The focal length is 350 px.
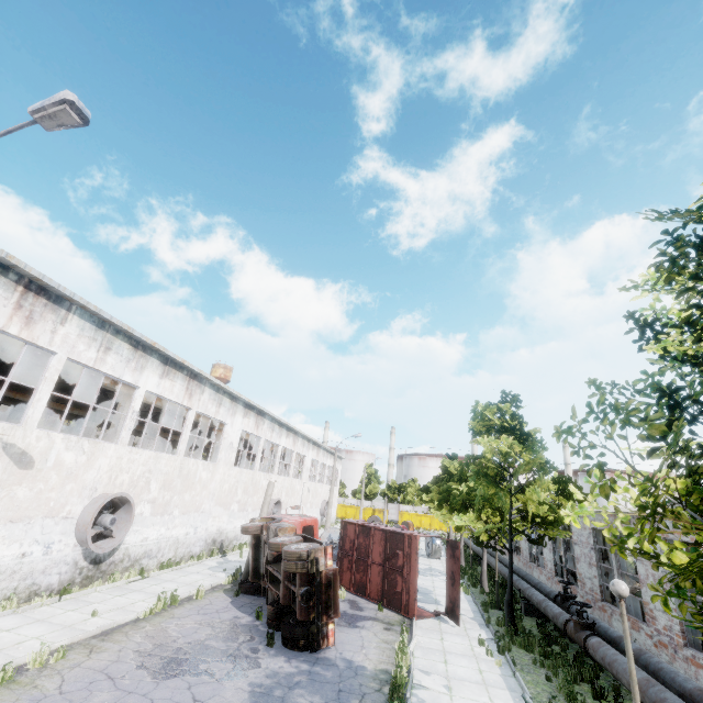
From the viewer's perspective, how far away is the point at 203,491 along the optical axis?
834 inches

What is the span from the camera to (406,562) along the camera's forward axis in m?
15.5

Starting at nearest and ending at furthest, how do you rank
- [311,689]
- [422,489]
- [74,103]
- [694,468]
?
[694,468] < [74,103] < [311,689] < [422,489]

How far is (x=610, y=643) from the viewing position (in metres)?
11.3

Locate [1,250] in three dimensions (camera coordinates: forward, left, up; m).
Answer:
(10.42, 10.37, 2.98)

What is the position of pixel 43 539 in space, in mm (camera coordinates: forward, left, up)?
(12234, 10724, -6557)

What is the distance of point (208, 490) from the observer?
2162 cm

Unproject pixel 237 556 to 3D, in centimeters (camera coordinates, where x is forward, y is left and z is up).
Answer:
(2295, 742, -1338)

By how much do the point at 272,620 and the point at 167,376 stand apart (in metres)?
11.9

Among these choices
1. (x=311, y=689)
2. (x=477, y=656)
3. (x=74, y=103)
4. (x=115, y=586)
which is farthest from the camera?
(x=115, y=586)

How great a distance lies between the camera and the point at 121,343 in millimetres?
15133

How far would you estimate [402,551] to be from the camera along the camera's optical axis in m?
15.8

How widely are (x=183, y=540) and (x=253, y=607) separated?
799cm

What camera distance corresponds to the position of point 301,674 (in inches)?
362

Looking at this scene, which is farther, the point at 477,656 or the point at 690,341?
the point at 477,656

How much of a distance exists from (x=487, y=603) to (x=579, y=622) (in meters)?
7.30

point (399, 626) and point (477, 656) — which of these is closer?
point (477, 656)

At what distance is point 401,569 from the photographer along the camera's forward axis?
15.6 metres

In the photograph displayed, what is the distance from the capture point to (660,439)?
4.37 meters

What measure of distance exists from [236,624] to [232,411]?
1384 cm

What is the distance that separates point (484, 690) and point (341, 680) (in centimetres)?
394

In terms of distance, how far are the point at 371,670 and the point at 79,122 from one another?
14.5m
